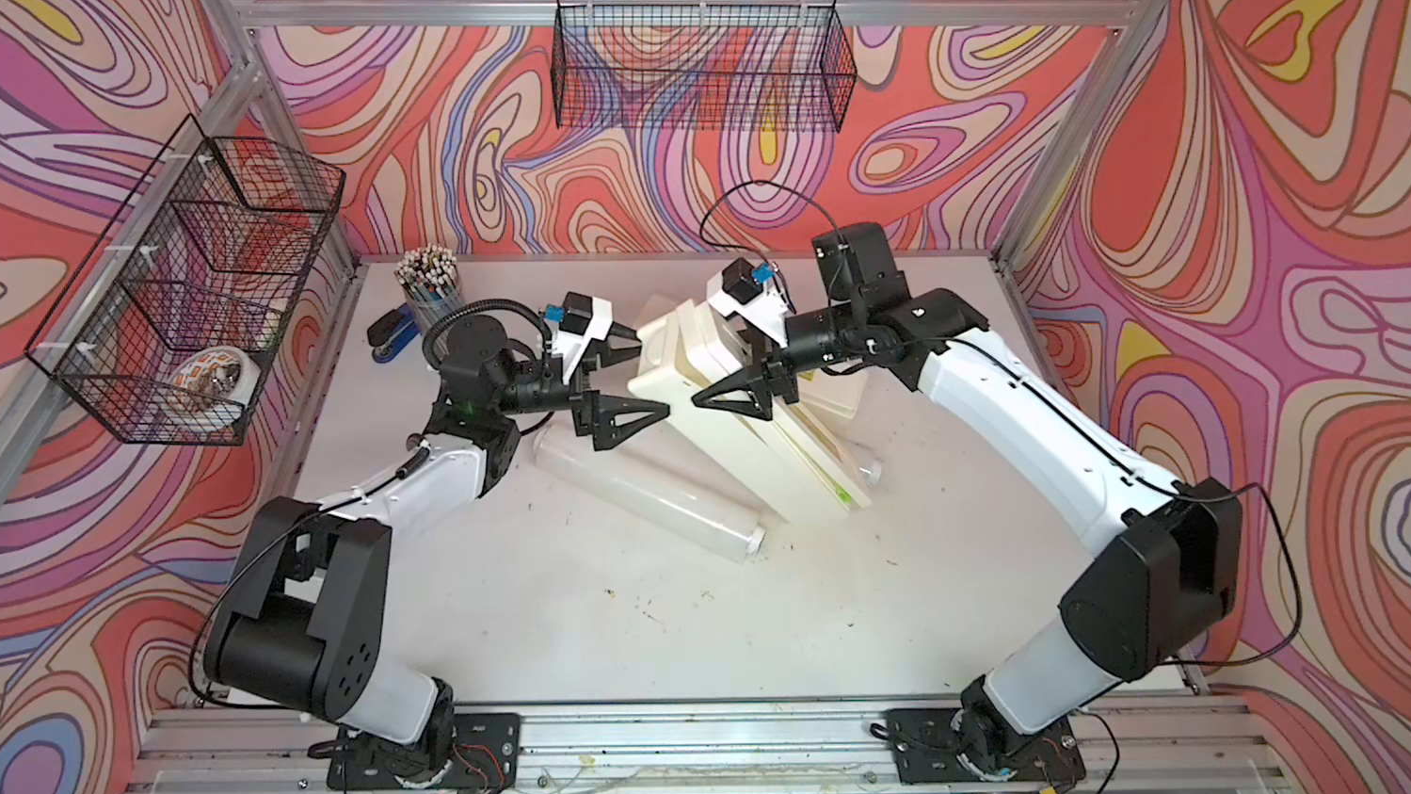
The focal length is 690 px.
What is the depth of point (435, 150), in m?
1.103
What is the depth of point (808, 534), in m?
0.913
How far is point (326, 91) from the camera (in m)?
1.009
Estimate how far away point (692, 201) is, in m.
1.184
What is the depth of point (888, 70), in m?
1.014
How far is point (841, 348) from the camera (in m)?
0.663
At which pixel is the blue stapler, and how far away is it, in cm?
(392, 330), 107.3 cm
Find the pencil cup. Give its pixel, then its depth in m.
(428, 277), 0.950 m
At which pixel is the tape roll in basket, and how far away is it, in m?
(225, 373), 0.743 m
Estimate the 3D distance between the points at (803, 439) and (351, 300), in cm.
82.9
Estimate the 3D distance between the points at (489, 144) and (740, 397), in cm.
64.0
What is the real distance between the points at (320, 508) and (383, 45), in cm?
72.2
